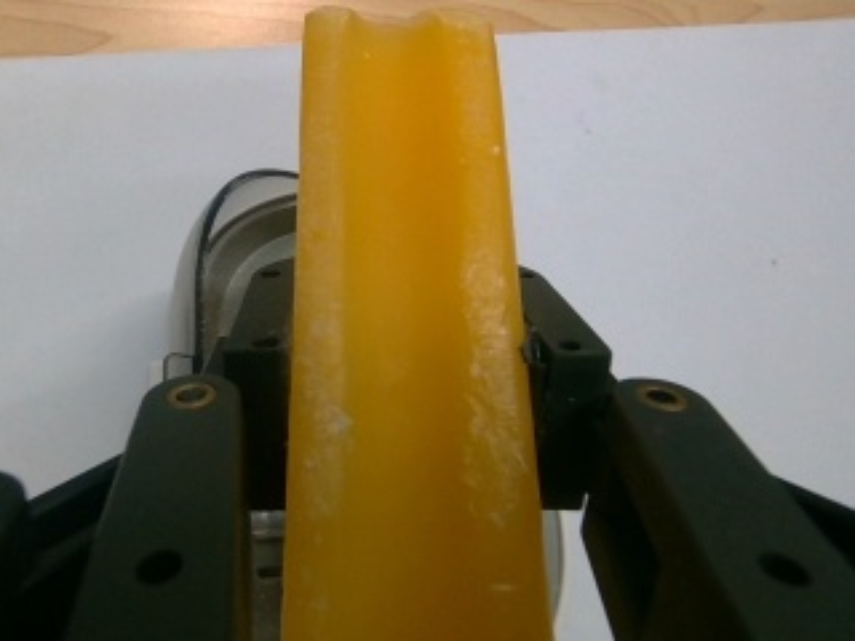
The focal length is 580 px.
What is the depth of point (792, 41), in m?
0.31
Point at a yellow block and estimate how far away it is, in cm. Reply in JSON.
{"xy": [415, 546], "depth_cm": 7.1}
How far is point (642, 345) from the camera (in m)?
0.22
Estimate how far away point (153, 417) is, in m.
0.07
